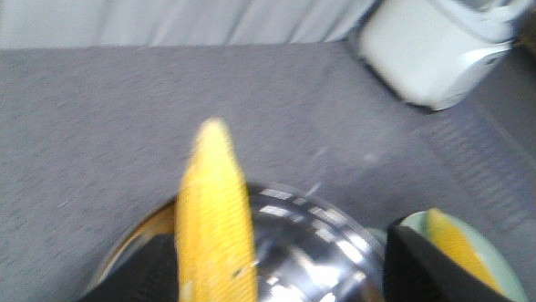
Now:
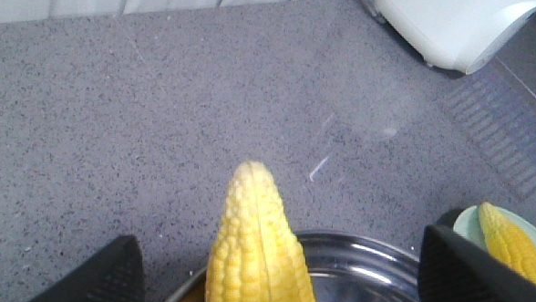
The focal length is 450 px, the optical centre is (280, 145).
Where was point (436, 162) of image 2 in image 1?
[400, 179]
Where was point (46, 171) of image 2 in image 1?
[82, 152]
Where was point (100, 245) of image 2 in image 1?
[117, 206]
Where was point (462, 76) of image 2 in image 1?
[433, 112]
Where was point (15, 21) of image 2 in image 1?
[68, 47]
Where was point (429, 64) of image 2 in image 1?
[403, 100]
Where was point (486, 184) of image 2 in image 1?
[445, 201]
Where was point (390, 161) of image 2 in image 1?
[358, 174]
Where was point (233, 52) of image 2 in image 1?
[234, 79]
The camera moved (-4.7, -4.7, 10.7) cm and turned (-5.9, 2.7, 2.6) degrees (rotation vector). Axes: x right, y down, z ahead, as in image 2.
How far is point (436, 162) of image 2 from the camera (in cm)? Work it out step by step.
In image 1: (400, 179)
Lens distortion: small
Corrected for the turn = (400, 179) rotated by (5.9, -2.7, -2.6) degrees = (378, 128)
Parallax in x = 378 - 436 = -58 px
Pixels from centre = 378 - 280 = 98 px
Depth = (focal length * move right - pixels from centre * move ahead) / parallax = (450 * (-4.7) - 98 * 10.7) / (-58) = (-2115 - 1048.6) / (-58) = -3163.6 / (-58) = 54.5 cm
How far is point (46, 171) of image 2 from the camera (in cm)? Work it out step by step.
In image 1: (82, 152)
Lens distortion: small
Corrected for the turn = (82, 152) rotated by (5.9, -2.7, -2.6) degrees = (55, 115)
Parallax in y = 115 - 171 = -56 px
Pixels from centre = 115 - 145 = -30 px
Depth = (focal length * move down - pixels from centre * move ahead) / parallax = (450 * (-4.7) - (-30) * 10.7) / (-56) = (-2115 - (-321)) / (-56) = -1794 / (-56) = 32.0 cm
